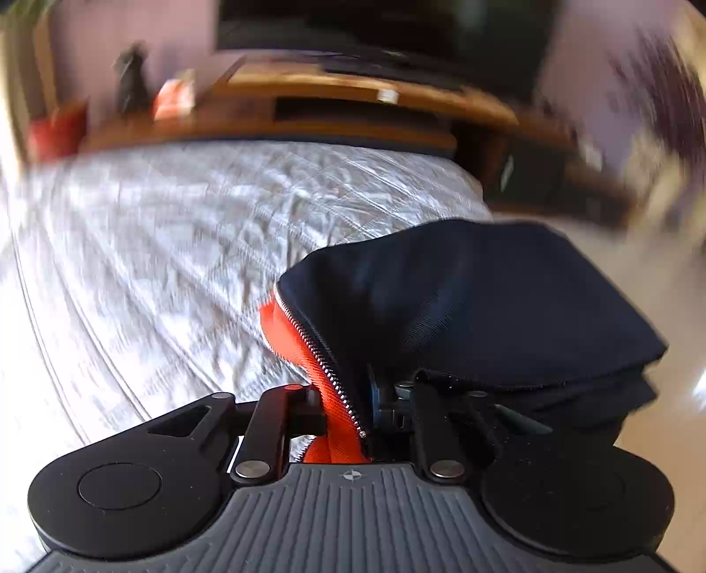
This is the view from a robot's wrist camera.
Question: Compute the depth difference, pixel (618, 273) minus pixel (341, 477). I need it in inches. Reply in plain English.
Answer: Depth-wise, pixel (618, 273) exceeds pixel (341, 477) by 34.9 in.

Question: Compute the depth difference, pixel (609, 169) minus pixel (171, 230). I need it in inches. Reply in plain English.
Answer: Depth-wise, pixel (609, 169) exceeds pixel (171, 230) by 34.6 in.

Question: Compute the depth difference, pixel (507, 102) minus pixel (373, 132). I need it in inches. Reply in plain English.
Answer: Depth-wise, pixel (507, 102) exceeds pixel (373, 132) by 5.4 in.

